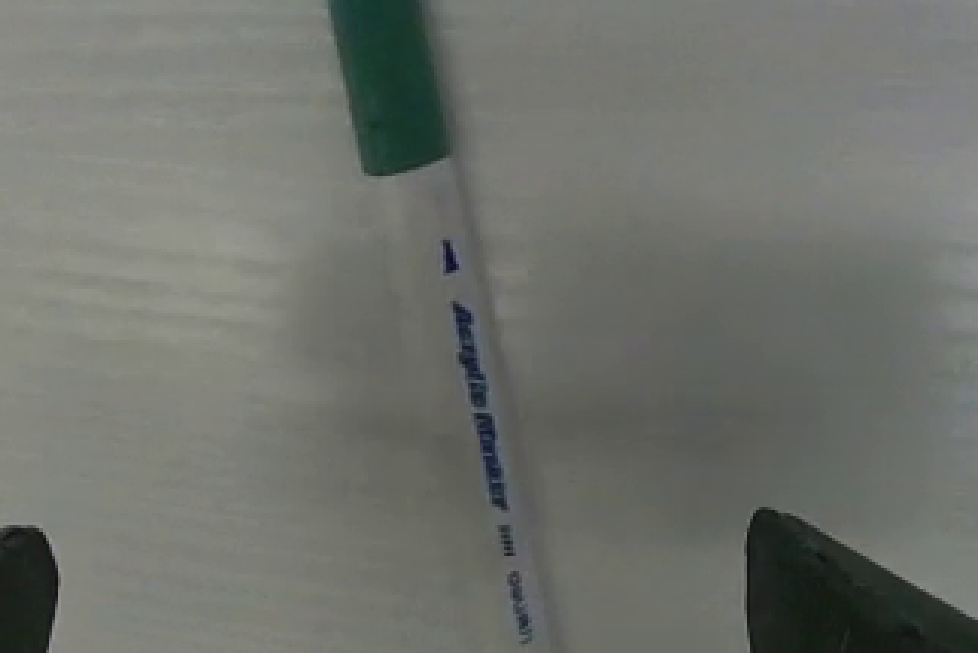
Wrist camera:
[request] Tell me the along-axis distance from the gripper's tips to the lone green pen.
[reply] roughly 0.039 m
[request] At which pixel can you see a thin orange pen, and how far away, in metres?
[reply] no thin orange pen in view
